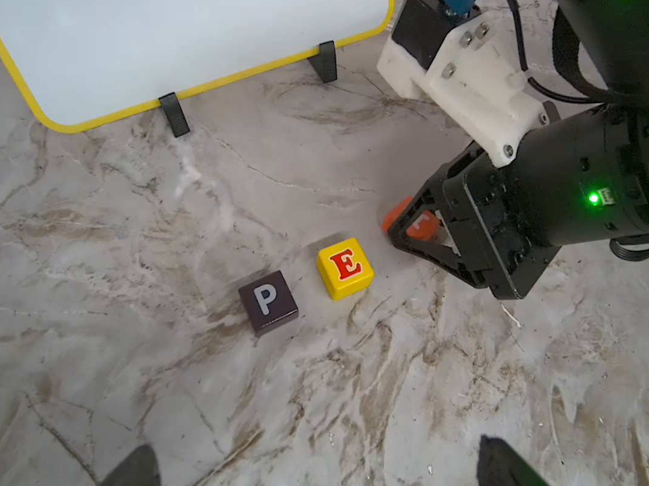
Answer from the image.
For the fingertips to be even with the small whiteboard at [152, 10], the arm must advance 258 millimeters.
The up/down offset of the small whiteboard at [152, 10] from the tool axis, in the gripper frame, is 87 millimeters up.
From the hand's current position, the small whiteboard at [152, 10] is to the left.
